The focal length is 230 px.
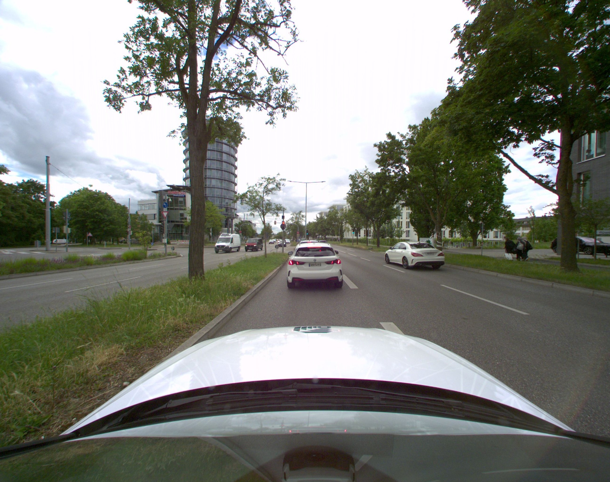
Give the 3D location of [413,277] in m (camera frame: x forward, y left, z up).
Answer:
(8.96, -4.10, -1.47)

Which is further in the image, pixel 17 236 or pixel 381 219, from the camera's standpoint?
pixel 17 236

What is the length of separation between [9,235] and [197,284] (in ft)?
249

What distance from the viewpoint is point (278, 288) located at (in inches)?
286

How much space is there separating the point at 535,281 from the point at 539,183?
14.5 feet

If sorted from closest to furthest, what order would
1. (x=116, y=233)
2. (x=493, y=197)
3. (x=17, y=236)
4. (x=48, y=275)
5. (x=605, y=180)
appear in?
(x=48, y=275) → (x=605, y=180) → (x=493, y=197) → (x=116, y=233) → (x=17, y=236)

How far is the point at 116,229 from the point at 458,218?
65788 mm

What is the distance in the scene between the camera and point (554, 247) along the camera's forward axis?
73.9ft

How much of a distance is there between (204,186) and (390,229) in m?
59.4

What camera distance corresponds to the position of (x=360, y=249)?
3261 centimetres

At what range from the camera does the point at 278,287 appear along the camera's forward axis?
7606 millimetres

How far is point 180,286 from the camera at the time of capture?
5417 mm

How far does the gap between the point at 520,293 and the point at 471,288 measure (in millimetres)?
1107

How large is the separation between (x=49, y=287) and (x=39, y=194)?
262ft

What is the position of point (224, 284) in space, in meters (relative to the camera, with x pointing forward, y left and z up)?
(6.43, 2.39, -1.25)

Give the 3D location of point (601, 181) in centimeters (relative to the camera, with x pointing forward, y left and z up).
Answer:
(1544, -1977, 392)

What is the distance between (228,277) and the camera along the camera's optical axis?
7177 mm

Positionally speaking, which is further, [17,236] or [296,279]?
[17,236]

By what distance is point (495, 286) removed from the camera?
7233 millimetres

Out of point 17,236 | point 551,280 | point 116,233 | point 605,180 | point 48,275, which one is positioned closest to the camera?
point 551,280

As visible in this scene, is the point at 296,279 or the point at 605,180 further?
the point at 605,180

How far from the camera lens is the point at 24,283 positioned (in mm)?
9359

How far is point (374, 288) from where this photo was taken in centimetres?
720
